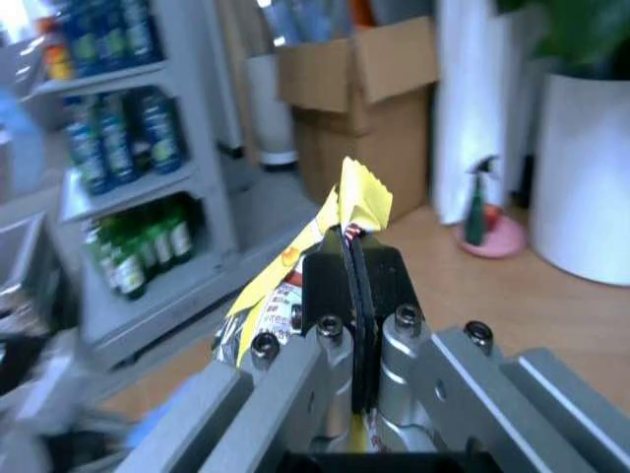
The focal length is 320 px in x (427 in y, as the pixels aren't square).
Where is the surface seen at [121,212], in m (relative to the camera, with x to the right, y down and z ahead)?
(-0.588, -0.059, 0.974)

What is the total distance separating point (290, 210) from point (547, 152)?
3.226ft

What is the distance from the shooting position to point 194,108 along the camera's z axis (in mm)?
852

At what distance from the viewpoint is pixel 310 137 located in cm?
136.8

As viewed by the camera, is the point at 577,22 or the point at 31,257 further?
the point at 31,257

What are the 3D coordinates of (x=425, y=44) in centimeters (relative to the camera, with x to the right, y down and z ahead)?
(39.8, -50.4, 109.8)

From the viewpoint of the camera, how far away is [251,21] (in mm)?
1716

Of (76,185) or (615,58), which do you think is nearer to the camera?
(615,58)

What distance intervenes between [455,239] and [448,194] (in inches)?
5.20

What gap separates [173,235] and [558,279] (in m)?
1.172

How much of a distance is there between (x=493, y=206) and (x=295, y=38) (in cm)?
97.7

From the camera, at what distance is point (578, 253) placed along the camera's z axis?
0.877 meters

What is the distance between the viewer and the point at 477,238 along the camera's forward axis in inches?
41.31

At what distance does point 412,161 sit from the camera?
125.2 centimetres

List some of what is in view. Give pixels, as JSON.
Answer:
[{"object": "wrapper", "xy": [359, 198]}]

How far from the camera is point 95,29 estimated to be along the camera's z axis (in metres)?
0.739

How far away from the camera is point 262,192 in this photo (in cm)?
168.2
